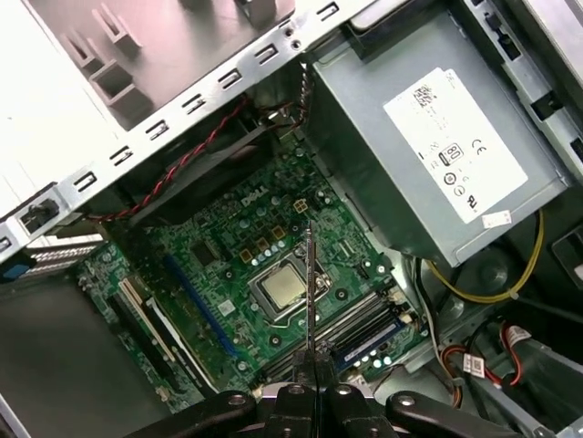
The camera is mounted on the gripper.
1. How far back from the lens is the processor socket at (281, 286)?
~0.33 m
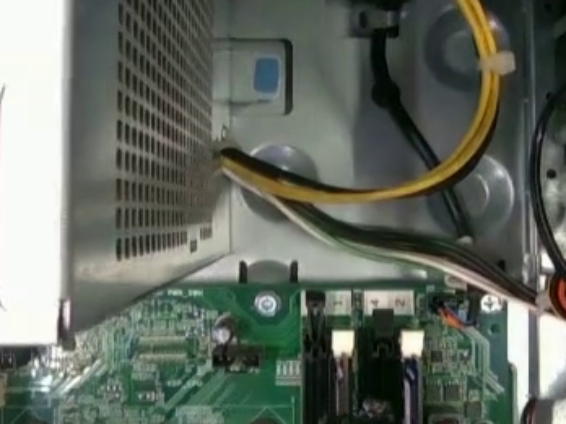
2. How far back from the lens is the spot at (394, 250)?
~0.21 m
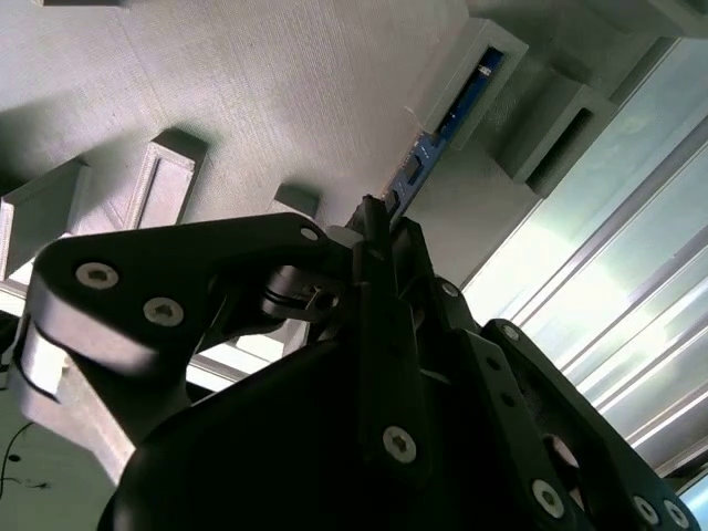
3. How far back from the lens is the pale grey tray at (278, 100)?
~0.16 m
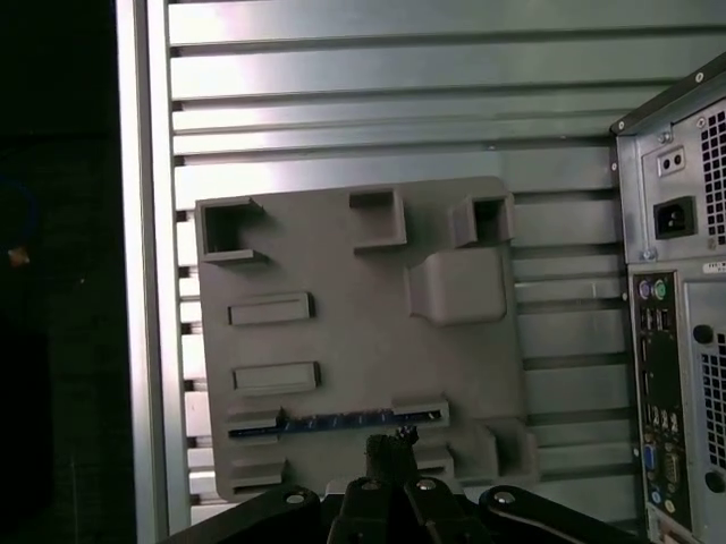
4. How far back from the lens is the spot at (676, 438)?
~0.27 m
